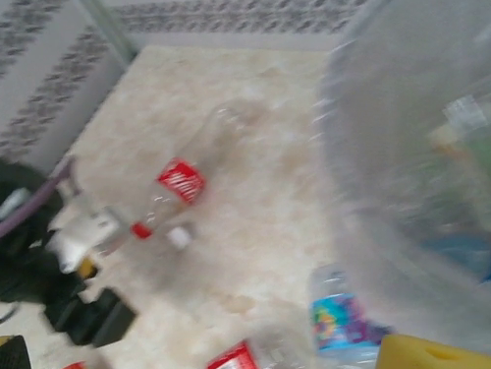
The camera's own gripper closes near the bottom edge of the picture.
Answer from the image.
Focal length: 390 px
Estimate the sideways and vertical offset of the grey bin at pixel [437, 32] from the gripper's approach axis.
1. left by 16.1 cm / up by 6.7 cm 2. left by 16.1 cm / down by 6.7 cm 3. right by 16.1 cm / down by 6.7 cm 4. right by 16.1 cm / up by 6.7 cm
4. right by 16.1 cm / up by 6.7 cm

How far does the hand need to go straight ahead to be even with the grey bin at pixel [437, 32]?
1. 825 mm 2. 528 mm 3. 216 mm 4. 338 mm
3. 216 mm

